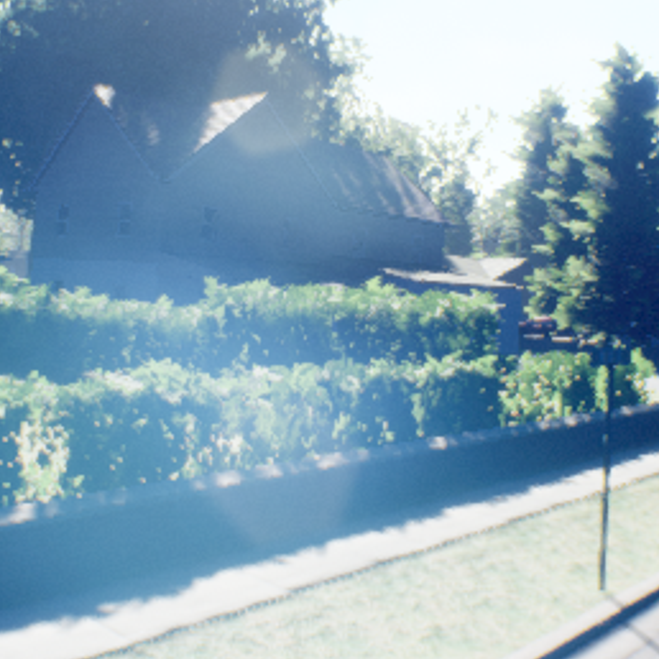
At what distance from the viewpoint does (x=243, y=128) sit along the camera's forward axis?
35177 millimetres

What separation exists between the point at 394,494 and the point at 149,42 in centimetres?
4388

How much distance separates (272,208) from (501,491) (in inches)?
1034

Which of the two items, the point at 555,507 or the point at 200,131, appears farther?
the point at 200,131

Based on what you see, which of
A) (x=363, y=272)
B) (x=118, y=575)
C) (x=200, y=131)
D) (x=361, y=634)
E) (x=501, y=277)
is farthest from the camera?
(x=501, y=277)

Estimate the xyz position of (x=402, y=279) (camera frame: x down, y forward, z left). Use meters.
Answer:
(-2.39, 36.88, -3.15)

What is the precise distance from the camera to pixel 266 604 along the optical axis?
7.47 metres

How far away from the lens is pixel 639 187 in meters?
42.7

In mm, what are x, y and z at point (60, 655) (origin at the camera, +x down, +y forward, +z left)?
(2390, 6189, 2024)

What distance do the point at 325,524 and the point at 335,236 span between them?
31173mm

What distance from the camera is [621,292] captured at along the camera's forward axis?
41.2m

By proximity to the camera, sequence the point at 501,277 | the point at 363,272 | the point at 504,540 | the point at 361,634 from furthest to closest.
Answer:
the point at 501,277
the point at 363,272
the point at 504,540
the point at 361,634

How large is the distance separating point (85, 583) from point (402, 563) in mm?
3251

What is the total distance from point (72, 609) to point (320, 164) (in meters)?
37.9

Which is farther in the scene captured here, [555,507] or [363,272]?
[363,272]

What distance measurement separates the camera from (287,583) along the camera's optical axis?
26.3 feet

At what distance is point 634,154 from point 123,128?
2565 centimetres

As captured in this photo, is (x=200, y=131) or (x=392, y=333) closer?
(x=392, y=333)

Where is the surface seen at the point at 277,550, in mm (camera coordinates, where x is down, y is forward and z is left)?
(2317, 8972, 594)

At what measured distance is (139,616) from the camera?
698 cm

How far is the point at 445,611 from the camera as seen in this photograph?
766 centimetres

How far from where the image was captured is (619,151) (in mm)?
41320

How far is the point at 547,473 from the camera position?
13.9 m
